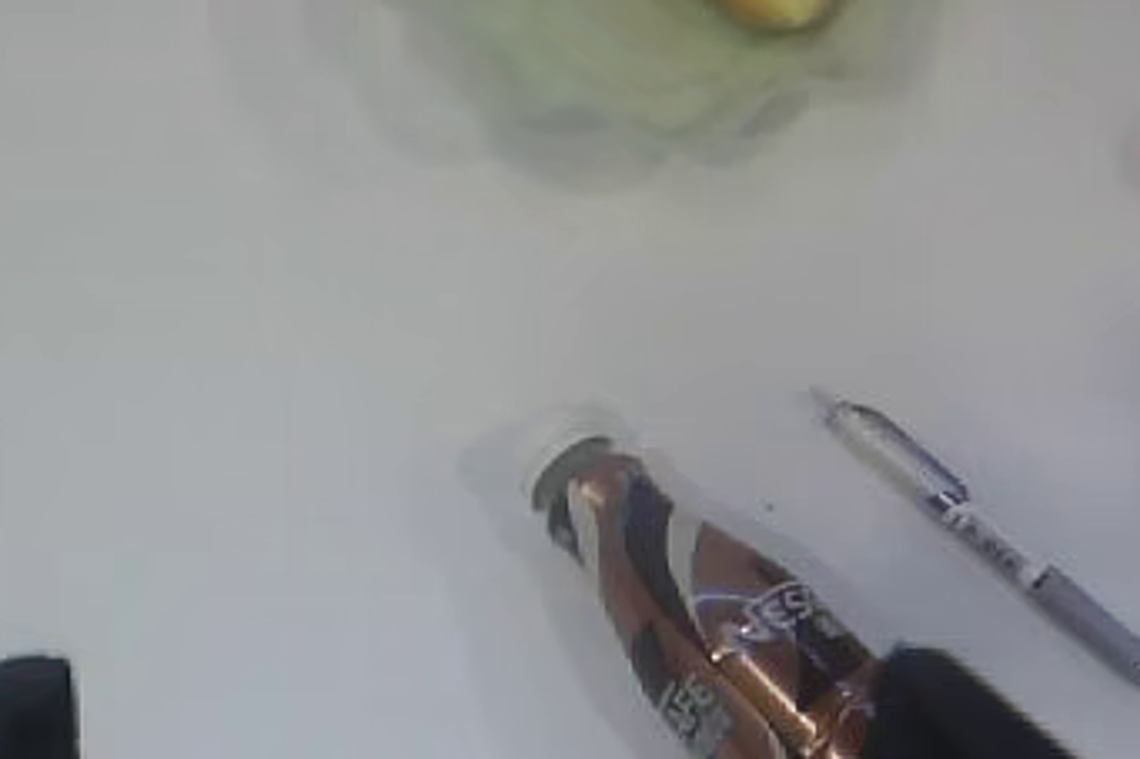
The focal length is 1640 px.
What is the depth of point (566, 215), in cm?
60.6
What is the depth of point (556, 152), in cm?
62.2
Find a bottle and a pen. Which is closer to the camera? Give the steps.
Bottle: pixel (757, 677), depth ~ 45.5 cm
Pen: pixel (877, 439), depth ~ 53.9 cm
Depths: 45.5 < 53.9
Closer to the camera: bottle
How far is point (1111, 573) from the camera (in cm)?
51.6
